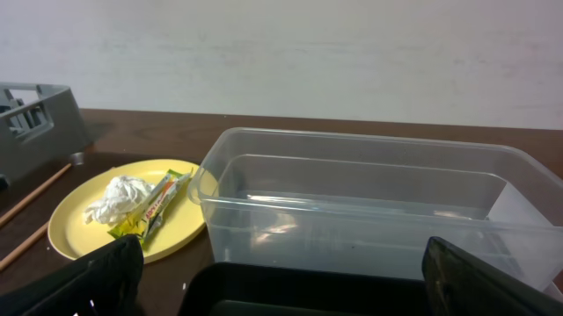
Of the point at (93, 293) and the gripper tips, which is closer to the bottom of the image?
The point at (93, 293) is closer to the bottom edge than the gripper tips.
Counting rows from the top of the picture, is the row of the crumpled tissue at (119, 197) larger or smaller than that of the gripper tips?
The row number is smaller for the crumpled tissue at (119, 197).
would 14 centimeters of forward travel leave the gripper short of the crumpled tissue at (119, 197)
Yes.
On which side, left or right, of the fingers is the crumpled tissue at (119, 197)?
Left, I think.
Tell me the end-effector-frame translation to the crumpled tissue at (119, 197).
The gripper should go 18.7 centimeters left, 10.9 centimeters down and 20.7 centimeters forward.
